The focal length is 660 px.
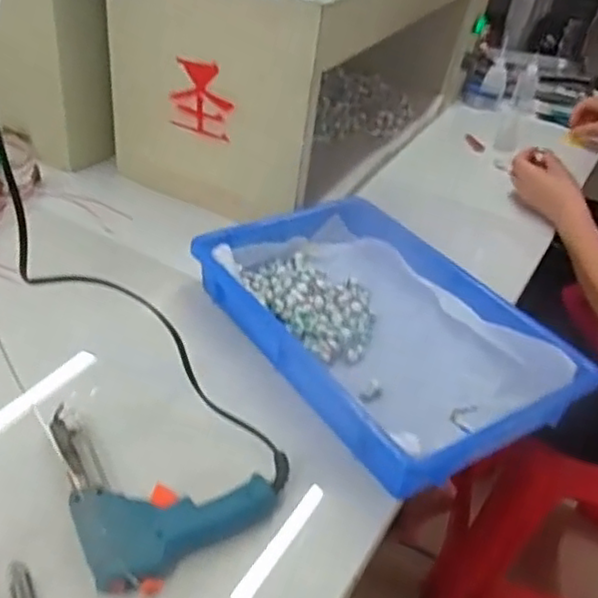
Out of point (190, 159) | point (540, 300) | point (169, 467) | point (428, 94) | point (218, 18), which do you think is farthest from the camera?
point (428, 94)

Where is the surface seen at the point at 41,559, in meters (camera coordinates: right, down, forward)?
(-0.187, 0.190, 0.451)

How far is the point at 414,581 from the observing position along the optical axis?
1299 mm

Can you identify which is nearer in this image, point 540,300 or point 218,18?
point 218,18

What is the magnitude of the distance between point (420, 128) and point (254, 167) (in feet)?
1.137

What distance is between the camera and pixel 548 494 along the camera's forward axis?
1.044 meters

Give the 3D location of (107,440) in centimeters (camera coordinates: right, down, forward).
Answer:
(-16.5, 12.2, 54.5)

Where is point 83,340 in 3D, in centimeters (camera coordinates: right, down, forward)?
(-25.3, 5.0, 75.1)

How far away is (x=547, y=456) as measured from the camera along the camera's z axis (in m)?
1.042

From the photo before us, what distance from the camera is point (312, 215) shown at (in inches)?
31.46

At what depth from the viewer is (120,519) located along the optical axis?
0.465 meters

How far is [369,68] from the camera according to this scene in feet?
4.118

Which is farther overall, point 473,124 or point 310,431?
point 473,124

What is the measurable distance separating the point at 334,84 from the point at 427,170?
240 mm

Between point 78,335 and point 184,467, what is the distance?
0.936 feet

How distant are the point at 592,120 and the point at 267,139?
0.594 metres

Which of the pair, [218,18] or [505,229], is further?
[505,229]

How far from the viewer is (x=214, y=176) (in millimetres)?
942

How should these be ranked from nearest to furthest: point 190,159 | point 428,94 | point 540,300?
point 190,159, point 540,300, point 428,94

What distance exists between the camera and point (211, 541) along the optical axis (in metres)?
0.482

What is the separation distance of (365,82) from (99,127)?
1.732ft

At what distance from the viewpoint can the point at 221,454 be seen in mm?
548

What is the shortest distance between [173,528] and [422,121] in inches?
34.86
